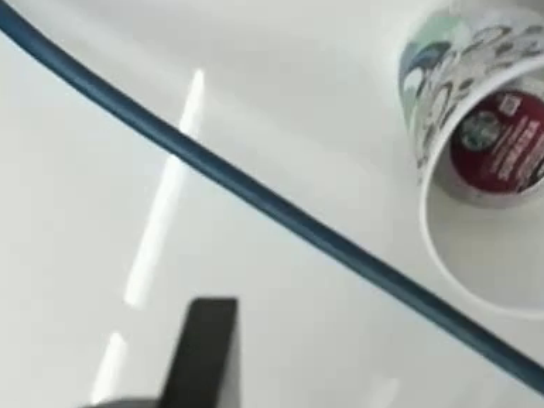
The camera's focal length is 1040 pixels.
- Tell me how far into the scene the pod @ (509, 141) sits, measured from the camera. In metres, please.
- I'd estimate 0.362 metres.
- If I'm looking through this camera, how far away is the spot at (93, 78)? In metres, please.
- 0.353 metres from the camera.
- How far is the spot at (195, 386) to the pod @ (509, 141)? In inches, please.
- My estimate is 10.0 inches.
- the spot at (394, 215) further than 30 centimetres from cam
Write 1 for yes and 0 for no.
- 1
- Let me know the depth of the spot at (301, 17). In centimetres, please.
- Looks like 39.2 centimetres.
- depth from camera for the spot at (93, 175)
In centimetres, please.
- Approximately 41.6 centimetres.
